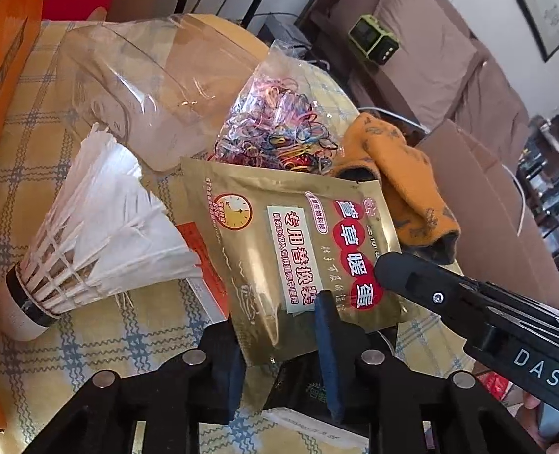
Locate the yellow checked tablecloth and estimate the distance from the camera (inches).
(101, 339), 4.0 inches

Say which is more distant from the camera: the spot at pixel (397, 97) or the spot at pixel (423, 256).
The spot at pixel (397, 97)

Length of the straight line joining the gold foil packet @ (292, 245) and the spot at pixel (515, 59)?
80.8 inches

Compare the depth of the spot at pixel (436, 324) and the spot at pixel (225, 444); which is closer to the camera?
The spot at pixel (225, 444)

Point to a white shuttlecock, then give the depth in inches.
(91, 236), 3.1 inches

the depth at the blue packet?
I don't see any blue packet in this image.

